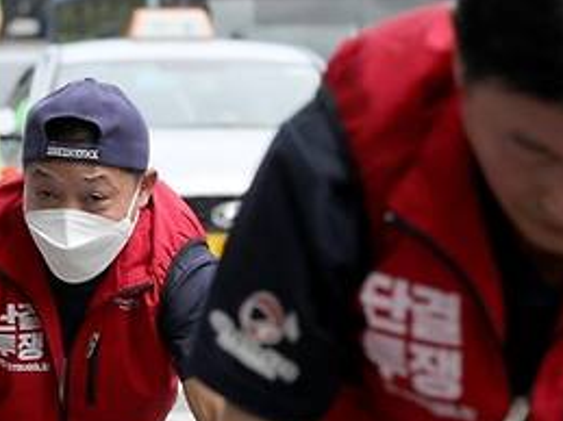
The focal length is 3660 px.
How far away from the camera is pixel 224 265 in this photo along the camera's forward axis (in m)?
3.42

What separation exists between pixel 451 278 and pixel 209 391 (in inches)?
11.9

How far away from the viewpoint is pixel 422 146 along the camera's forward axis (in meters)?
3.30

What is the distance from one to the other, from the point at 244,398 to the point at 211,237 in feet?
42.1

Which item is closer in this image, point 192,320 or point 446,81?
point 446,81

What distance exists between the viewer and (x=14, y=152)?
1751 cm

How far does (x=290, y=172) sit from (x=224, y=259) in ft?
0.50

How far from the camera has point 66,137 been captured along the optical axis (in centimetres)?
697

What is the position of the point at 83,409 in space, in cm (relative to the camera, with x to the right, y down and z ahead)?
(-38, 38, 705)

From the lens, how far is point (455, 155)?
3283 mm

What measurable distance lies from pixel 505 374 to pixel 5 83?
20.3 metres

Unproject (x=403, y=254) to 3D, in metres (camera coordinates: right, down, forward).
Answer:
(0.11, 0.04, 3.32)

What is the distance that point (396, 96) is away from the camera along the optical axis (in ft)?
10.9

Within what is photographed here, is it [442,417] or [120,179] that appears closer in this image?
[442,417]

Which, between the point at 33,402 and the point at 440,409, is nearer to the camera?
the point at 440,409

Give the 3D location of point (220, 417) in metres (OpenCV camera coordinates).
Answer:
(-0.06, 0.20, 3.48)

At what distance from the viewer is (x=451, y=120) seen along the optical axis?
10.8 feet

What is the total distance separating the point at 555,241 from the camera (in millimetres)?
3207

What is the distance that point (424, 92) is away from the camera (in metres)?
3.32

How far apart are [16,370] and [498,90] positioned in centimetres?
389

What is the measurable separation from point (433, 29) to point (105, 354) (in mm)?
3691
